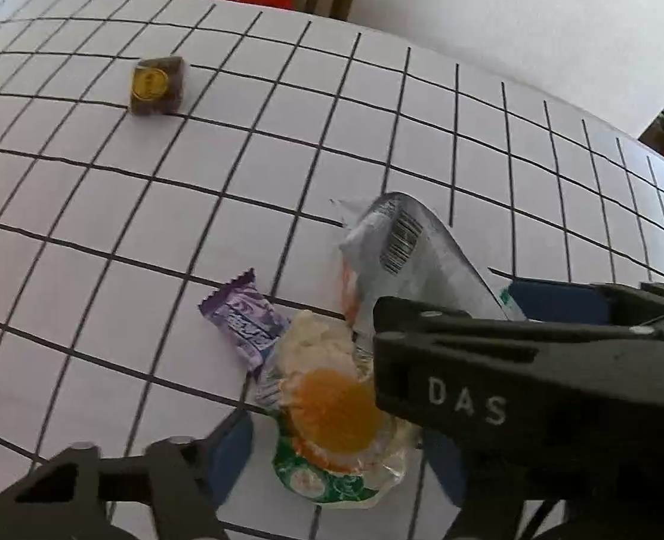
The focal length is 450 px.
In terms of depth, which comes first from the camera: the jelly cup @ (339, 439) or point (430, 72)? The jelly cup @ (339, 439) is closer.
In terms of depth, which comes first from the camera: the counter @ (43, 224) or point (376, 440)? Point (376, 440) is closer.
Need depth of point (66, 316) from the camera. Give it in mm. The camera is 170 millimetres from point (66, 316).
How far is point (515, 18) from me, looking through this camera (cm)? Close to 80.7 centimetres.
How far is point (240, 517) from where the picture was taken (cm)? Roughly 14.6 centimetres.
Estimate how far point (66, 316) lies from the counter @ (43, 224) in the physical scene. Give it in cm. I'd say 5.5 centimetres.
